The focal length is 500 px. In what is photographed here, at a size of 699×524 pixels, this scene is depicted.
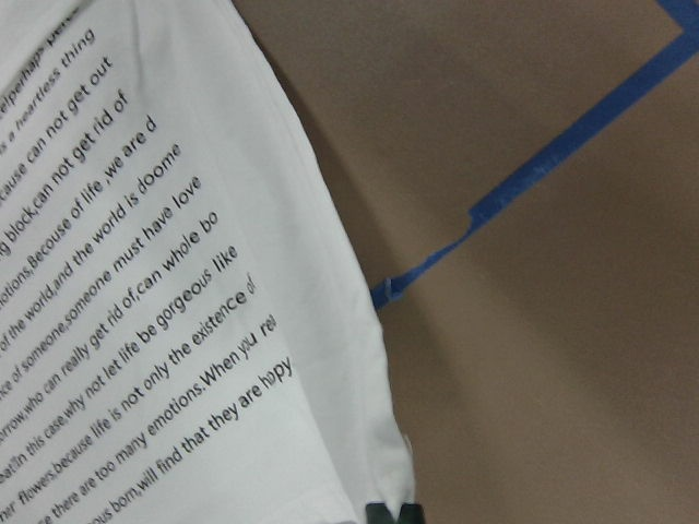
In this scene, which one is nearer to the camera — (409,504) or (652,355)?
(409,504)

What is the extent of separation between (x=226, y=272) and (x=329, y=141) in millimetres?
84

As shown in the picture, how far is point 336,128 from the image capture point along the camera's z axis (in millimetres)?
256

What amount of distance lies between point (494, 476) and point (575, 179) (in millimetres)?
146

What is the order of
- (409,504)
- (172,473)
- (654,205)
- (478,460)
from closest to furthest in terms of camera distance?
(409,504) → (654,205) → (478,460) → (172,473)

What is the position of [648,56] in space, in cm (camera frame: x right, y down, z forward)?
(12.4, -8.5, 20.9)

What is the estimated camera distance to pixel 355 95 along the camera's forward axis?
25.1 cm

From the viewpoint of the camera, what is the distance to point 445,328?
24.7 cm

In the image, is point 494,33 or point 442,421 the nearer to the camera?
point 494,33

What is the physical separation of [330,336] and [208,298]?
0.241 feet

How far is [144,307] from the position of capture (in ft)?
0.89

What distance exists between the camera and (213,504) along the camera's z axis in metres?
0.26

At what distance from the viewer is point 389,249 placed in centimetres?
25.2

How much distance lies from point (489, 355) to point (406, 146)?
0.11m

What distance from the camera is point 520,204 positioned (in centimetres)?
23.0

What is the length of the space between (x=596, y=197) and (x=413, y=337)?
0.11 m

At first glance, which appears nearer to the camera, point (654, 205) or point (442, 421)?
point (654, 205)

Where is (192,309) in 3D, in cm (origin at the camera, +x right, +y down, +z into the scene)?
(-8.0, 2.5, 25.5)

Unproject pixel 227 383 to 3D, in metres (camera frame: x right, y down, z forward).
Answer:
(-0.062, 0.062, 0.253)

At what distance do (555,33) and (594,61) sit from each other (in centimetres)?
2.1

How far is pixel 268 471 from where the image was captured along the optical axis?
25.2cm

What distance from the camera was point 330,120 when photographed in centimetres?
25.6

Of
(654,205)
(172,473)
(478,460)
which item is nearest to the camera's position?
(654,205)
